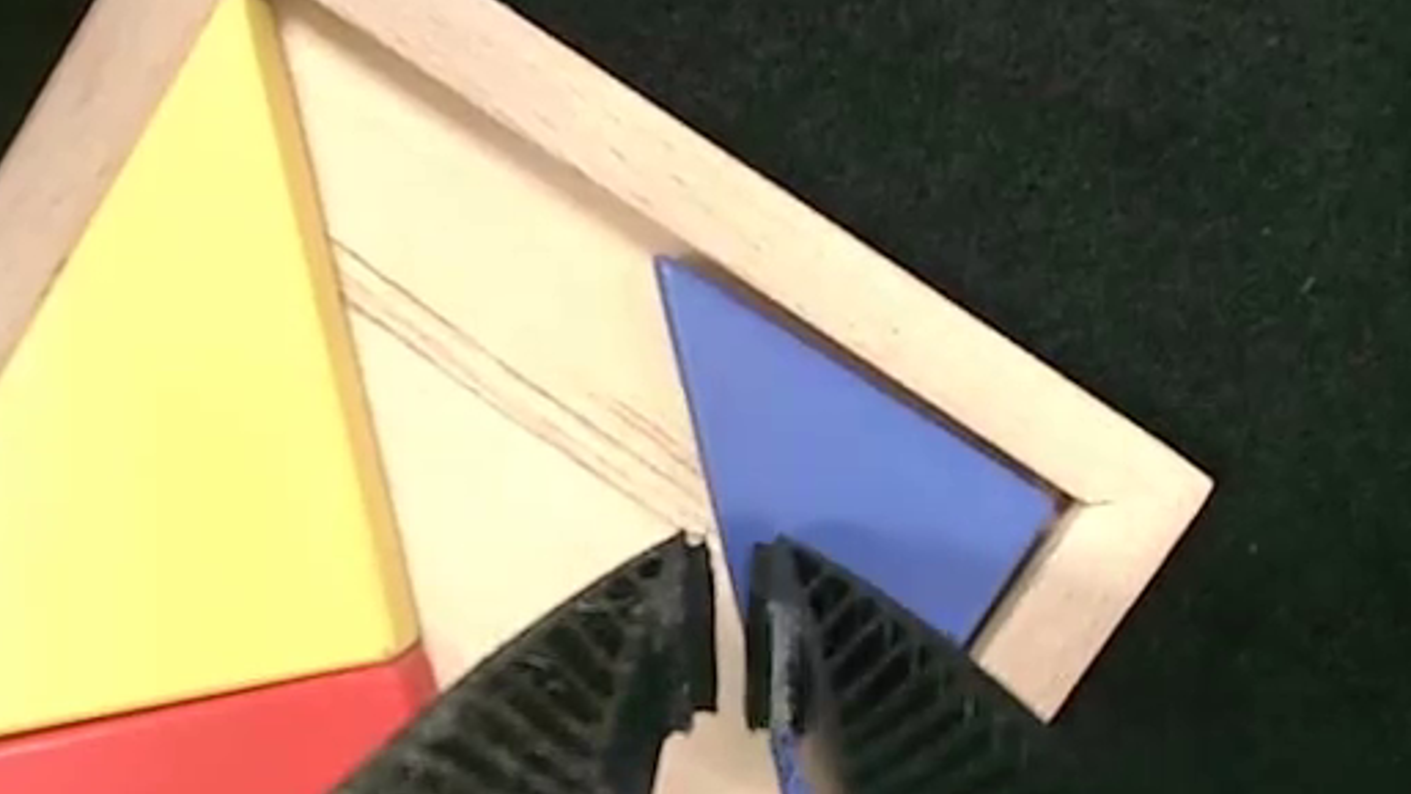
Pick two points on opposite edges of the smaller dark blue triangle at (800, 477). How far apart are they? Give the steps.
Actual size ≈ 2.6 cm
Edge pixels: (734, 585), (863, 377)
Size in pixels = √((863 − 734)² + (585 − 377)²) = 245 px
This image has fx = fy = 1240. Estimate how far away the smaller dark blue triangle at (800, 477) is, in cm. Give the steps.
Depth = focal length × actual size / size in pixels = 1240 × 2.6 / 245 = 13.2 cm
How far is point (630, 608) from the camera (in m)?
0.117
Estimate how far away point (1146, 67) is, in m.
0.135
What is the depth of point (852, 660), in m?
0.112
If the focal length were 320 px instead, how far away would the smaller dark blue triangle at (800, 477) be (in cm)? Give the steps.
Depth = focal length × actual size / size in pixels = 320 × 2.6 / 245 = 3.4 cm
